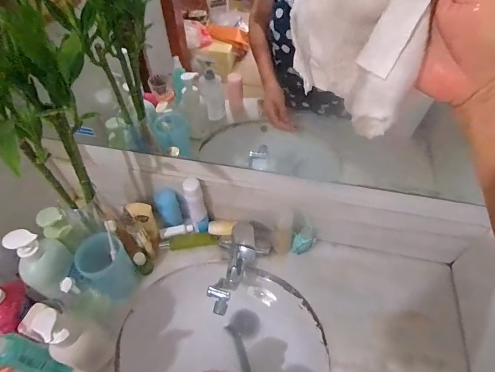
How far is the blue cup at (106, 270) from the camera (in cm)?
63.2
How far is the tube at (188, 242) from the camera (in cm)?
76.0
